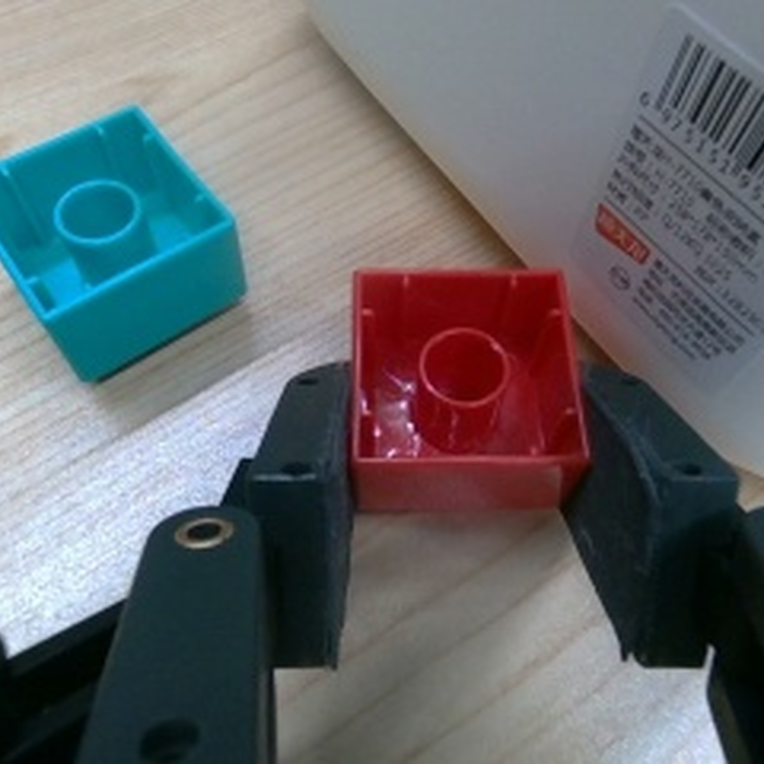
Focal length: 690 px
Consider two statements: the teal block @ (106, 230) is to the right of the red block @ (469, 440), and the teal block @ (106, 230) is to the left of the red block @ (469, 440). Which statement fails, the second claim or the first claim? The first claim
If y grows downward from the top of the photo, does the teal block @ (106, 230) have a smaller y than the red block @ (469, 440)? Yes
Would a robot be mistaken if it reported that the teal block @ (106, 230) appears right of the red block @ (469, 440) in the camera image? Yes
